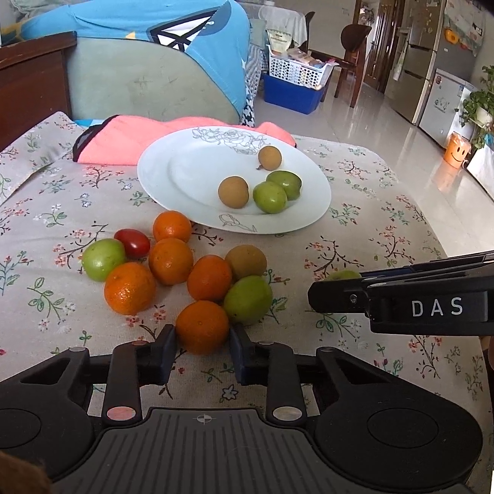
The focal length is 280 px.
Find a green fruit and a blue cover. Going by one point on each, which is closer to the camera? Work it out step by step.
Green fruit: at (247, 301), depth ≈ 16.7 cm
Blue cover: at (209, 29), depth ≈ 32.7 cm
Compare the depths: 16.7 < 32.7
Closer to the camera: green fruit
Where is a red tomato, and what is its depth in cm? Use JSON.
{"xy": [136, 242], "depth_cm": 20.5}
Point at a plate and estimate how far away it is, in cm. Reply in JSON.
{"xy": [182, 168], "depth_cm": 29.3}
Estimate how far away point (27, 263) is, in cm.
20.3
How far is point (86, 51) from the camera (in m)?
0.363
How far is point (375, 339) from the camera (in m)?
0.177
